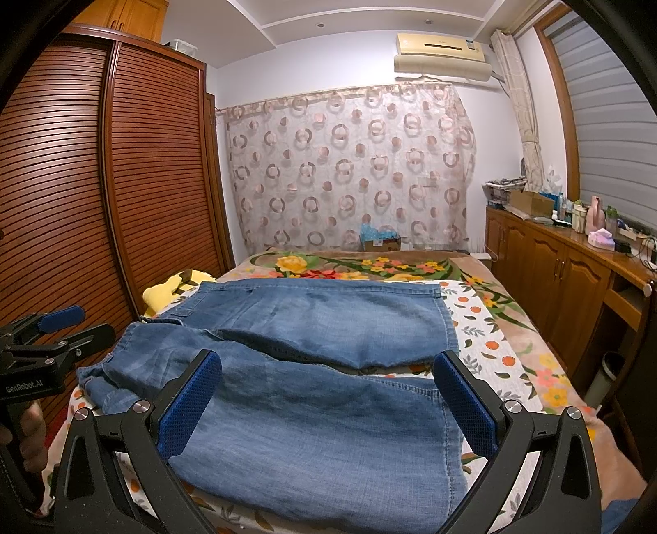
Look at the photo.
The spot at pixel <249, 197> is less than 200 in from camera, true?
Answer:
Yep.
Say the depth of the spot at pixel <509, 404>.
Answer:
69 mm from the camera.
